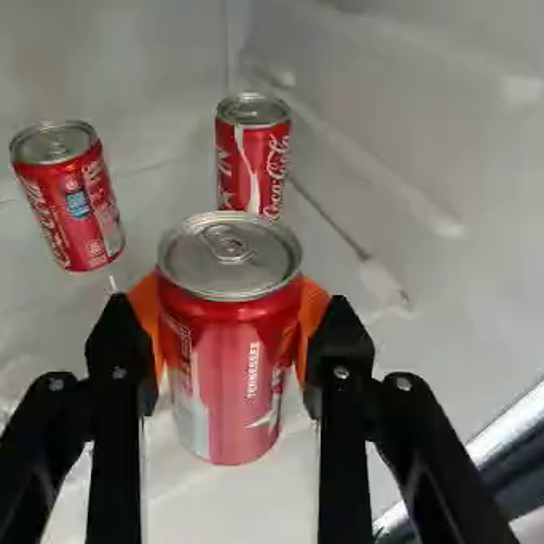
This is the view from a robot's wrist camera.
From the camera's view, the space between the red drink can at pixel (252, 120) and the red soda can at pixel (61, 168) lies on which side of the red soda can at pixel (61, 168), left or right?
Right
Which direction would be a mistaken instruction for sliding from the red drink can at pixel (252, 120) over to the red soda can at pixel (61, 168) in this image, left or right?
Right
